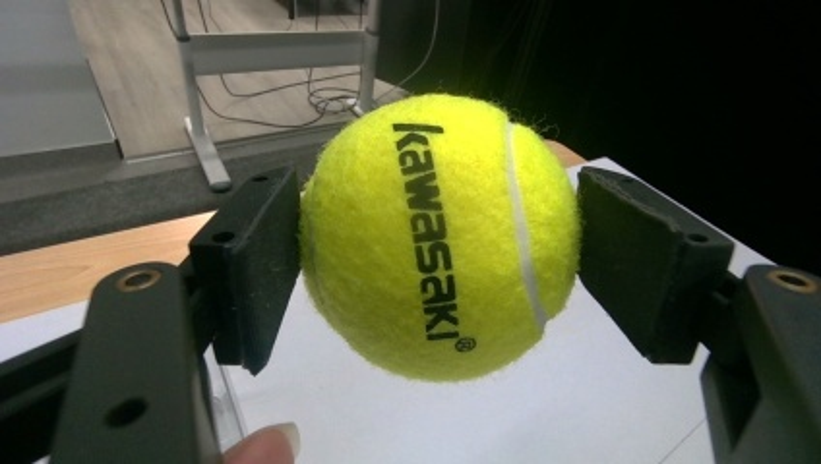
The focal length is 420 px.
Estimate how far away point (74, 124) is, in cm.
141.5
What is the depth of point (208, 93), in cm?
206.5
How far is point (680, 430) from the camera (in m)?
0.308
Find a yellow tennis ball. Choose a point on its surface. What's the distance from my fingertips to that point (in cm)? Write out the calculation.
Where the fingertips would meet: at (429, 214), depth ≈ 10.8 cm
Yellow tennis ball: at (440, 227), depth ≈ 6.8 cm
Forward = object depth − fingertip depth = 6.8 − 10.8 = -4.0 cm
Right of the fingertips ≈ 0.0 cm
Down from the fingertips ≈ 0.4 cm
Straight-line distance = √(forward² + right² + down²) = √((-4.0)² + 0.0² + 0.4²) = 4.0 cm
